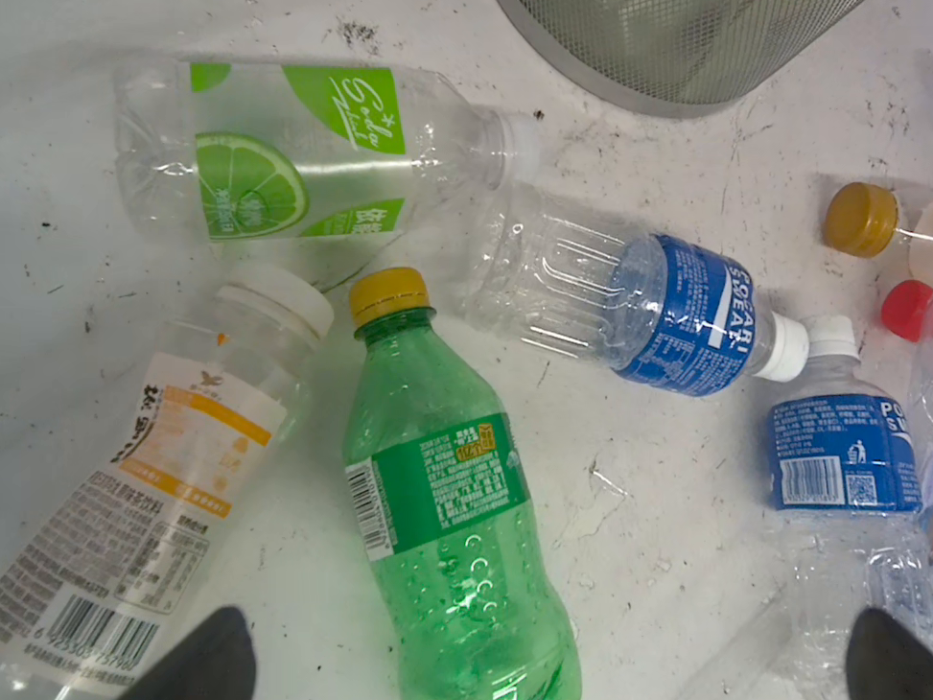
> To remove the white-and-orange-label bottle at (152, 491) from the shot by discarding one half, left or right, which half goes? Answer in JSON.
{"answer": "left"}
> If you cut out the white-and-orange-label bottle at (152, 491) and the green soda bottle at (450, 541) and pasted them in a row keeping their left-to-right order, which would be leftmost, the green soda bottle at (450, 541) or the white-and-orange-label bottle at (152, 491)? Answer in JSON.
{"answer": "the white-and-orange-label bottle"}
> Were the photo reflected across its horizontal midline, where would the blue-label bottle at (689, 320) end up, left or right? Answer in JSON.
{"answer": "right"}
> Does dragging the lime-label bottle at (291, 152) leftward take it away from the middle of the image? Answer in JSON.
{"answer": "yes"}
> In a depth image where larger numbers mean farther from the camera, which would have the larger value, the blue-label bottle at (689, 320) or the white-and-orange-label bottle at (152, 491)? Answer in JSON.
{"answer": "the blue-label bottle"}
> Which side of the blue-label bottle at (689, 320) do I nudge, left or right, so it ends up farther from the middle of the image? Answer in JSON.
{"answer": "left"}
